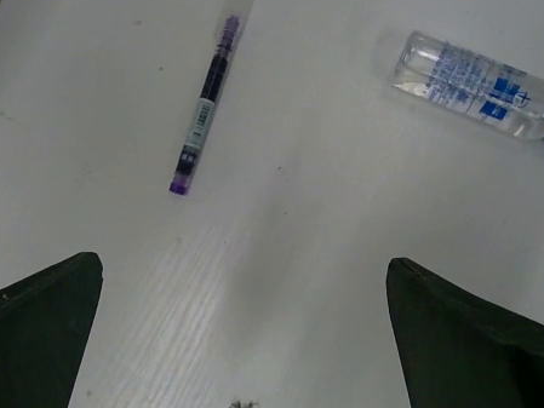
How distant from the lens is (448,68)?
25.5 cm

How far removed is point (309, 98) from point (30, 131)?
0.562 feet

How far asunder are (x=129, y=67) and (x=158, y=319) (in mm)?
153

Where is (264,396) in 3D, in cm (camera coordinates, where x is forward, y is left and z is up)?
(25.9, 0.4, -10.7)

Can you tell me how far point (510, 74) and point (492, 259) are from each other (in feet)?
0.33

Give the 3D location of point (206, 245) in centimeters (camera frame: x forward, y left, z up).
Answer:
(27.2, 3.8, -2.4)

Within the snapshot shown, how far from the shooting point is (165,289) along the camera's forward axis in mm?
270

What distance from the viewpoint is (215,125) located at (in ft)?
0.92

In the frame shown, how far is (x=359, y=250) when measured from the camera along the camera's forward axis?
267 mm

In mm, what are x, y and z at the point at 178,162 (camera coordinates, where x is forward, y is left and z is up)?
(273, 54, 24)

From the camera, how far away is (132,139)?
0.28 metres

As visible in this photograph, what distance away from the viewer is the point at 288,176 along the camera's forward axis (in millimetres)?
275

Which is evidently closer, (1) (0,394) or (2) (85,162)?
(1) (0,394)

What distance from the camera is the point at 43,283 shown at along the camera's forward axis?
0.11 meters

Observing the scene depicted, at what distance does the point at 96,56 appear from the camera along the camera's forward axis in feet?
0.95

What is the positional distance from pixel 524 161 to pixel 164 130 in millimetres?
208

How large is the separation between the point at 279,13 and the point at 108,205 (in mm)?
154

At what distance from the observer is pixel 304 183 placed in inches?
10.79

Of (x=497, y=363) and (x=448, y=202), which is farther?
(x=448, y=202)

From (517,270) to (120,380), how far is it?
0.23 metres

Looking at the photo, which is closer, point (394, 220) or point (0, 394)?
point (0, 394)
